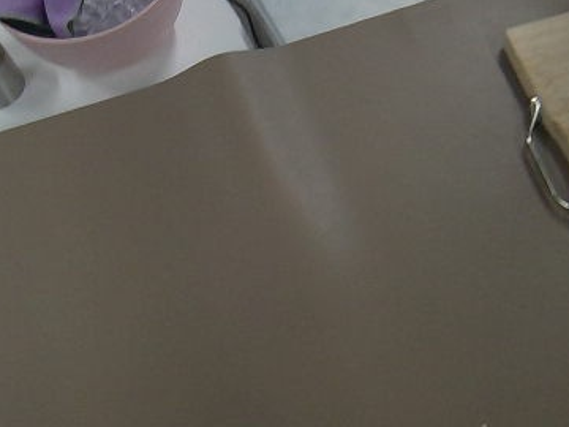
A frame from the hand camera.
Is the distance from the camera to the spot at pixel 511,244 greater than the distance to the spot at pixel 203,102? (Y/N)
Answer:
N
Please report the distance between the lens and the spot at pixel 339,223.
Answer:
53.1cm
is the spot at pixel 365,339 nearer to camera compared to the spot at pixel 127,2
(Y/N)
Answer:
Y
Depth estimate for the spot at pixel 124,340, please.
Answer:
50.8cm
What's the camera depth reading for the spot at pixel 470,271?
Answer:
50.3cm
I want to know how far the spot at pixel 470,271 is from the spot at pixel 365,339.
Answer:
8.5cm
